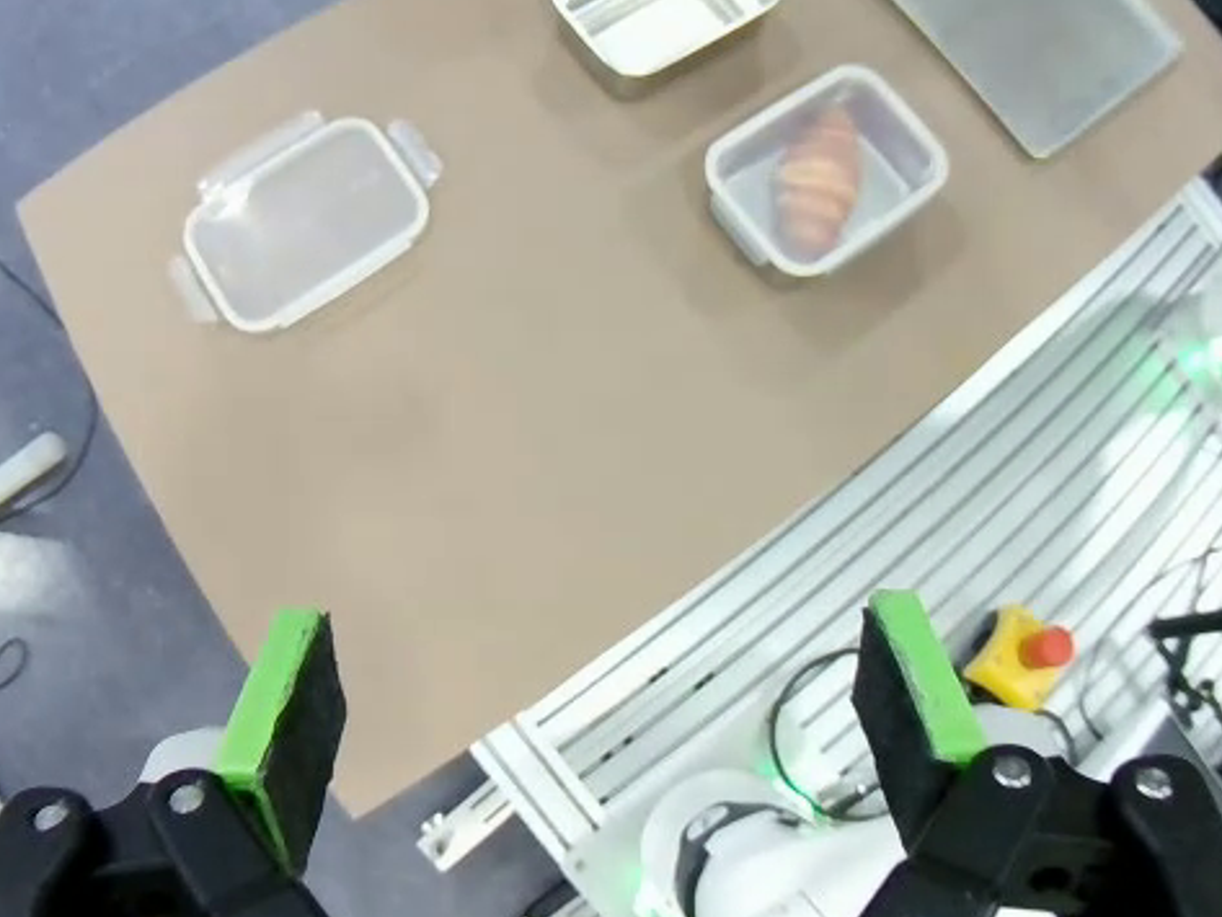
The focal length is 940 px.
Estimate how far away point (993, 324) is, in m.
0.76
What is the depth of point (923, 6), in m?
0.85
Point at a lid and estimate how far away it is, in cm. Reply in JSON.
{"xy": [321, 202], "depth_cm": 73.3}
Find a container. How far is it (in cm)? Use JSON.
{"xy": [905, 164], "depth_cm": 77.1}
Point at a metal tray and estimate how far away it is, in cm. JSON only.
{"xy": [1039, 21], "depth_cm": 86.2}
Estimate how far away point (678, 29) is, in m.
0.82
